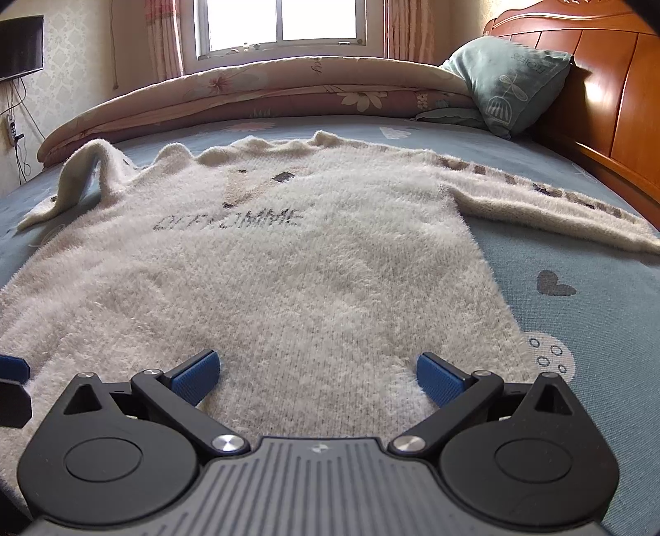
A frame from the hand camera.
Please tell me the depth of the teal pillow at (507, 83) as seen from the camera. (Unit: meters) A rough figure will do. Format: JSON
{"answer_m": 0.63}
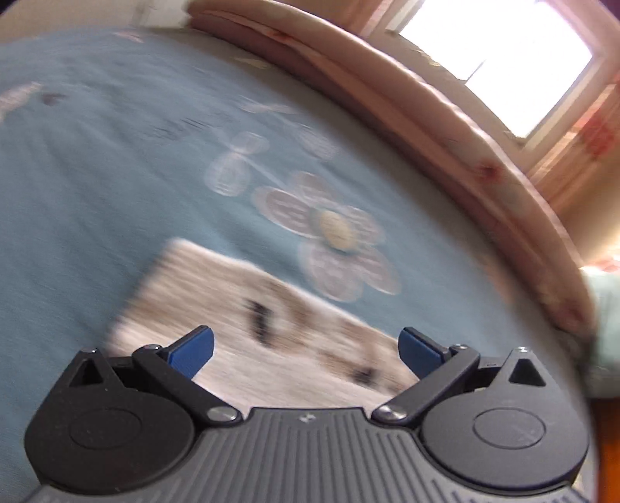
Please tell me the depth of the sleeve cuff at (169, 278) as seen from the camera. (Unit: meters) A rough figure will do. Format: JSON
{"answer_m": 0.17}
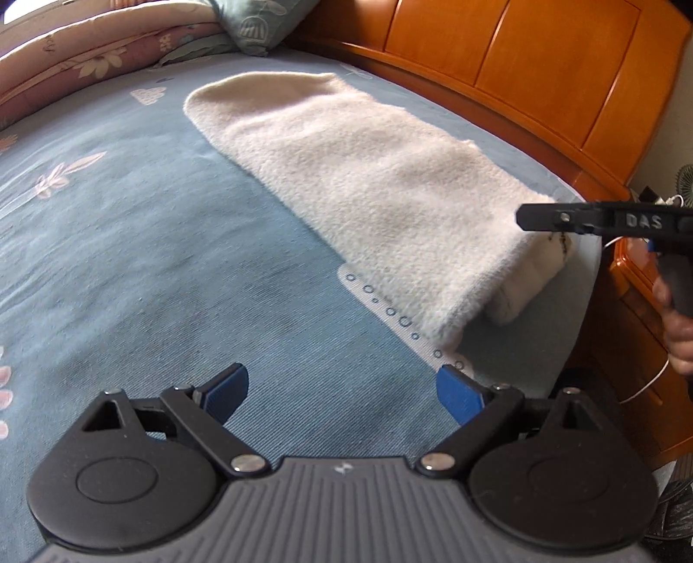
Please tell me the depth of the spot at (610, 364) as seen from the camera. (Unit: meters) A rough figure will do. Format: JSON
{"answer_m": 0.40}
